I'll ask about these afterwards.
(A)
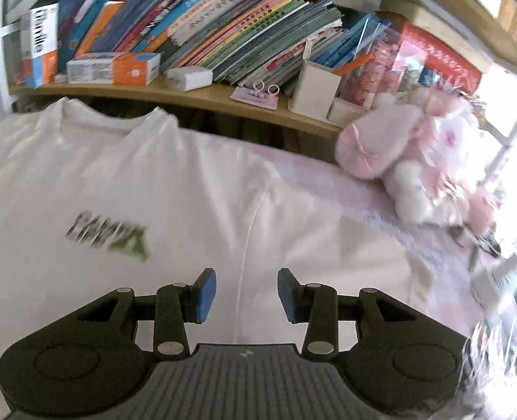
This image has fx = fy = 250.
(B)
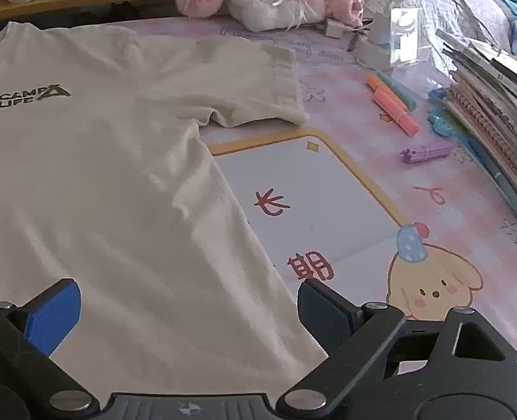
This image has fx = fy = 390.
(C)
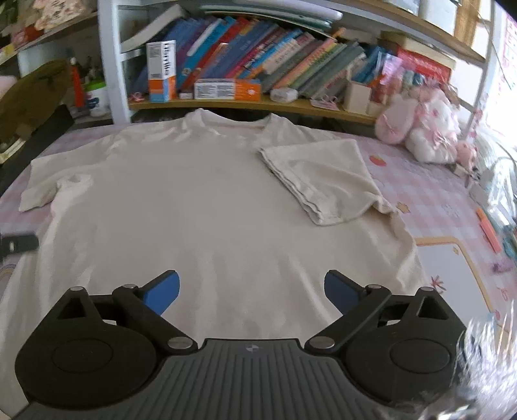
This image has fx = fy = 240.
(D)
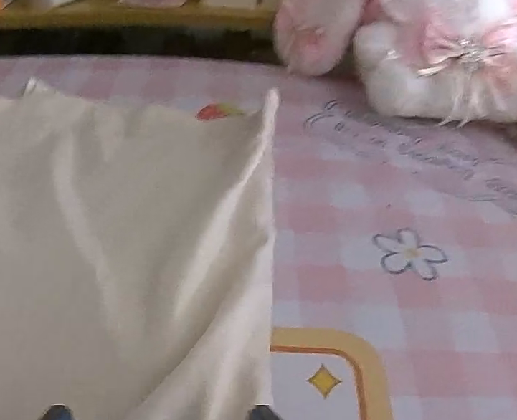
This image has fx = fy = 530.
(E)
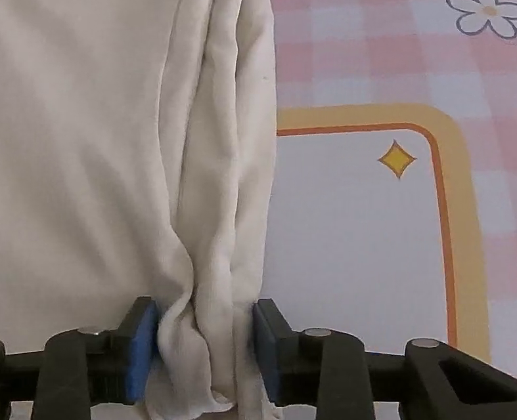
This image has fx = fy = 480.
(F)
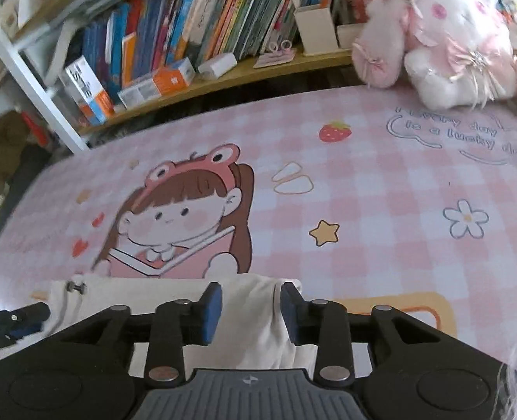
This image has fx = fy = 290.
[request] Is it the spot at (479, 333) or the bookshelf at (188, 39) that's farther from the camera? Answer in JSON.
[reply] {"answer": "bookshelf at (188, 39)"}
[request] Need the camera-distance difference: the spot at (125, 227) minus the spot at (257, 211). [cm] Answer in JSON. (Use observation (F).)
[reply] {"answer_cm": 5.5}
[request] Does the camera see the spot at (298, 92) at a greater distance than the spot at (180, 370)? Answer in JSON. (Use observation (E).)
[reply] {"answer": true}
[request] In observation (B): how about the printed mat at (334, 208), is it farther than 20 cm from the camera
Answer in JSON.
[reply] {"answer": true}
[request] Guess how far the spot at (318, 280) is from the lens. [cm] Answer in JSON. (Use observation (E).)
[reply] {"answer_cm": 17.7}
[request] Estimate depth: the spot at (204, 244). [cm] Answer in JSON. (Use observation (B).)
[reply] {"answer_cm": 25.6}
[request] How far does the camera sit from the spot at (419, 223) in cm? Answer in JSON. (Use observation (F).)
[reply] {"answer_cm": 21.7}
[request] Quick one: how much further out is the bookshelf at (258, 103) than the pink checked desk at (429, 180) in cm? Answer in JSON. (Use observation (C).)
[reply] {"answer_cm": 10.2}
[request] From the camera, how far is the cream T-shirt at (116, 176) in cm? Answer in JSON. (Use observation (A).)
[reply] {"answer_cm": 22.6}
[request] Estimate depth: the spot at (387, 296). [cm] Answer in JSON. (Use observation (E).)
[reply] {"answer_cm": 16.9}
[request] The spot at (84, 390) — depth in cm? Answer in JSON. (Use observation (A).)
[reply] {"answer_cm": 3.4}
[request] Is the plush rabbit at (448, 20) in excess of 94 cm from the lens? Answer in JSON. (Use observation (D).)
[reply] {"answer": false}
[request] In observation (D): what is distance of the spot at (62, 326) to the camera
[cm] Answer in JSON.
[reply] {"answer_cm": 21.5}
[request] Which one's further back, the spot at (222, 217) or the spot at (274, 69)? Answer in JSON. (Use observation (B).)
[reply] {"answer": "spot at (274, 69)"}
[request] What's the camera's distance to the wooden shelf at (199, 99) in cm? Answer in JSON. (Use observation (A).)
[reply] {"answer_cm": 31.6}
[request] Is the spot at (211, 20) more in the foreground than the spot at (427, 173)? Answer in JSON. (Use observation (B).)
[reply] {"answer": false}
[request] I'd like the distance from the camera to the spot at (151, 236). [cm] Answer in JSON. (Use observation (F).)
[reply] {"answer_cm": 31.5}
